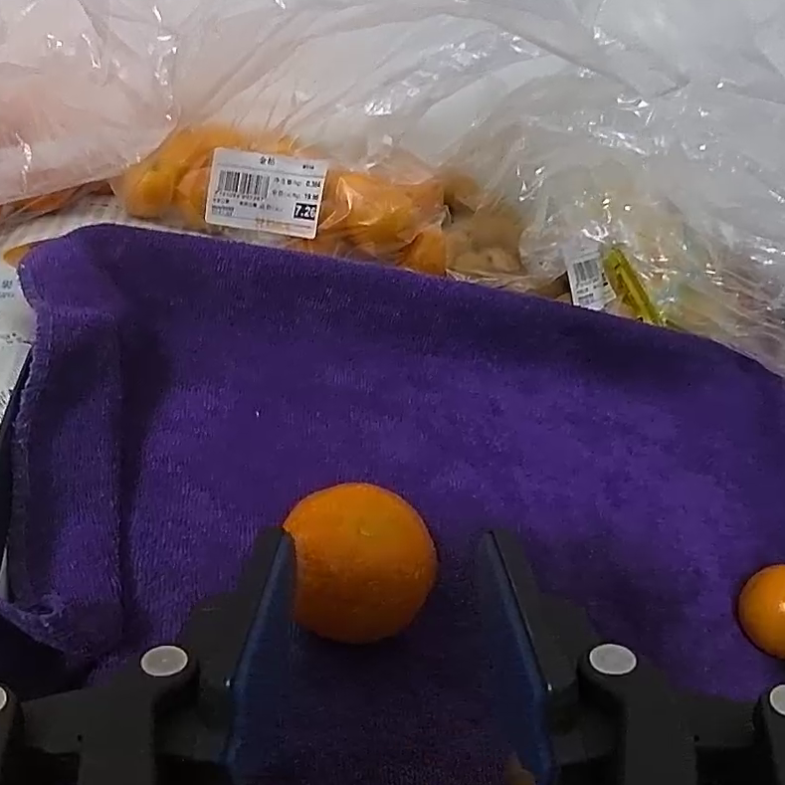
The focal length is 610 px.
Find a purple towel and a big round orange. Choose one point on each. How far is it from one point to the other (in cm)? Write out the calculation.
Purple towel: pixel (206, 383), depth ≈ 20.3 cm
Big round orange: pixel (366, 553), depth ≈ 13.9 cm
Offset in the image plane ≈ 7.0 cm
Depth offset = 20.3 − 13.9 = 6.4 cm
Total distance = √(offset in the image plane² + depth offset²) = √(7.0² + 6.4²) = 9.5 cm
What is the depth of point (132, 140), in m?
0.161
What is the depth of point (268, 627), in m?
0.089
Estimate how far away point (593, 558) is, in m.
0.196
